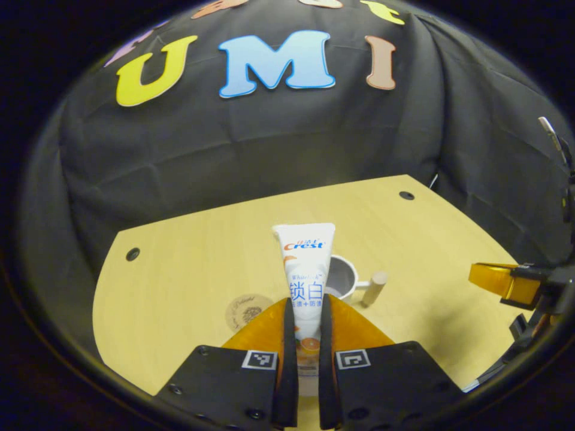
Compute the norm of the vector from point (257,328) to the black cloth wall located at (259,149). 62.8 cm
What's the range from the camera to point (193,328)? 25.8 cm
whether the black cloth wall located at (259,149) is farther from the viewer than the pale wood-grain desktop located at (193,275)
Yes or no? yes
